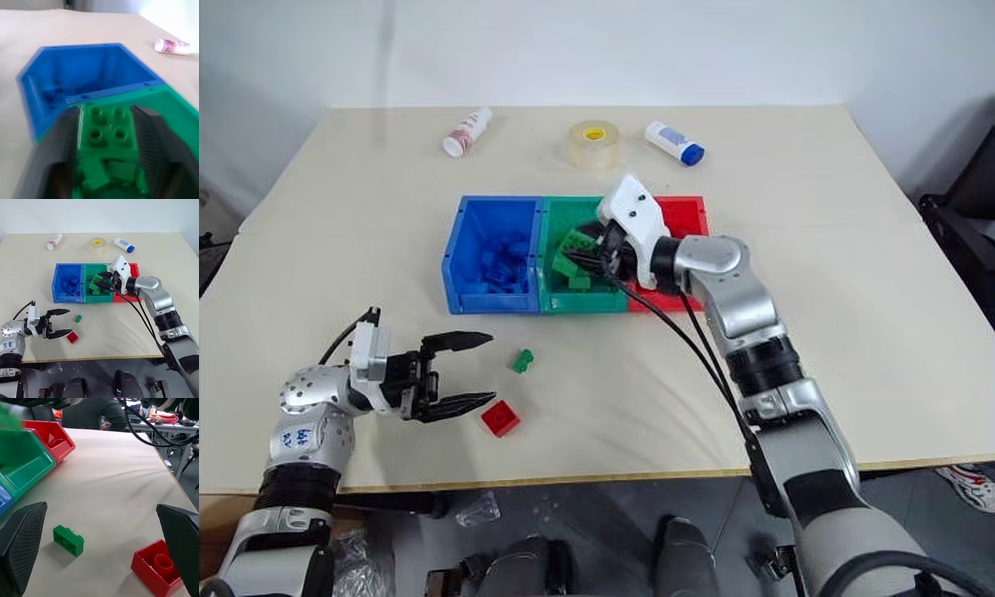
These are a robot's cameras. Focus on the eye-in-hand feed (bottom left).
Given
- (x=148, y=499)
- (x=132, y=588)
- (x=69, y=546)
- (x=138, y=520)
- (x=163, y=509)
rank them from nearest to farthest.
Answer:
(x=163, y=509), (x=132, y=588), (x=69, y=546), (x=138, y=520), (x=148, y=499)

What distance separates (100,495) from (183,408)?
0.18 metres

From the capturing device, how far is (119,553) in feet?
0.51

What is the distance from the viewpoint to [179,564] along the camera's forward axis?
0.263ft

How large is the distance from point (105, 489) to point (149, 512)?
0.08 meters

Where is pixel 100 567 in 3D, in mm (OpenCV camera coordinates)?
(1, 60, 141)

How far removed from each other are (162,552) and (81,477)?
0.20 m

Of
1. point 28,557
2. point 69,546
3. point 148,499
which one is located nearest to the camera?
point 28,557

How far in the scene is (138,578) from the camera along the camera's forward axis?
0.13m

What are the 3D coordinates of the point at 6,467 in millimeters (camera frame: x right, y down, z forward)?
(-160, -51, 271)

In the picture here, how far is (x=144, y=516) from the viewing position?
206mm

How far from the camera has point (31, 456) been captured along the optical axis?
10.38 inches

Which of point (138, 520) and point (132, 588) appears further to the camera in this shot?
point (138, 520)

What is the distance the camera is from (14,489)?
0.17 meters

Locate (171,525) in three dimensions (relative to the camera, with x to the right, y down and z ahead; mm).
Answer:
(38, 15, 89)

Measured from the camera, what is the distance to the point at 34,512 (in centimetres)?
8.0

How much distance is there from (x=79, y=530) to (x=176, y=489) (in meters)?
0.19

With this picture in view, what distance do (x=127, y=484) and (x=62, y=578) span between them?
0.19 m

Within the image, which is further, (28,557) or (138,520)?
(138,520)

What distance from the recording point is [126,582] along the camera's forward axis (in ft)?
0.43

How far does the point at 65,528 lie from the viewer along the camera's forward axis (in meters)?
0.16

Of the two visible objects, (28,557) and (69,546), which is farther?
(69,546)

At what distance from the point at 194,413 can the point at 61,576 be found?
0.921 feet
